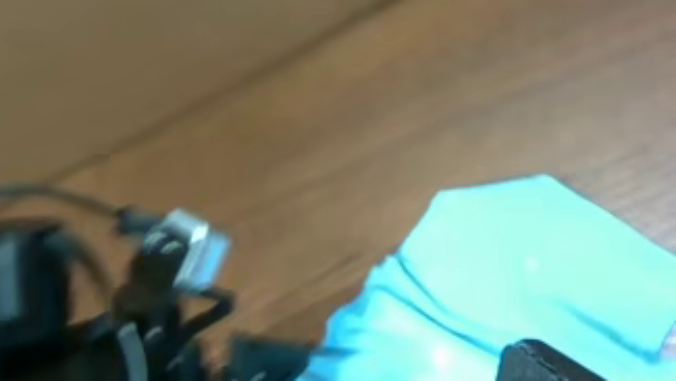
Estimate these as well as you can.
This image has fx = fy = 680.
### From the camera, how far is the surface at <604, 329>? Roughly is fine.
55 cm

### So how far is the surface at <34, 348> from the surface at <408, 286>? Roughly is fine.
34 cm

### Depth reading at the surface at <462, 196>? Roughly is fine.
63 cm

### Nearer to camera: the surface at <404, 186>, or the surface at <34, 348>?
the surface at <34, 348>

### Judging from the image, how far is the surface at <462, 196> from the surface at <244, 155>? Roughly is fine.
26 cm

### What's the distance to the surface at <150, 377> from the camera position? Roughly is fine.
42 cm

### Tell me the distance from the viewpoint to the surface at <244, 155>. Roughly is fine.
76 cm

